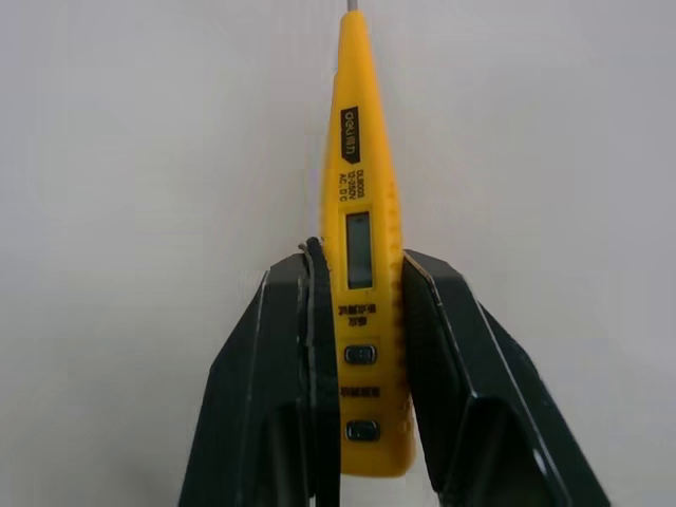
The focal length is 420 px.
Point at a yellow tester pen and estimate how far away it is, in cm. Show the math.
Pixel: (360, 219)
Edge pixels: (324, 242), (401, 237)
Span in pixels = √((401 − 324)² + (242 − 237)²) = 77 px
Actual span ≈ 1.7 cm
Depth = focal length × actual span ÷ span in pixels = 420 × 1.7 ÷ 77 = 9.3 cm
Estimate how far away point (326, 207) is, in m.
0.093
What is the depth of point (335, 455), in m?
0.061
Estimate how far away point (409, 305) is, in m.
0.079
